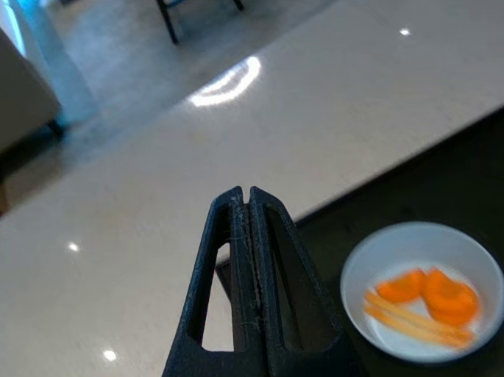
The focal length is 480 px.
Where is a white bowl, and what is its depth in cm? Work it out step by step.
Pixel: (408, 245)
Edges: (424, 223), (424, 362)
Span in the image = 362 - 223 = 139 px
Actual span ~ 12.2 cm
Depth = focal length * actual span / span in the image = 480 * 12.2 / 139 = 42.1 cm
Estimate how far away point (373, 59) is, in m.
0.636
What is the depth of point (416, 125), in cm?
55.1
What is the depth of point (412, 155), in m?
0.517
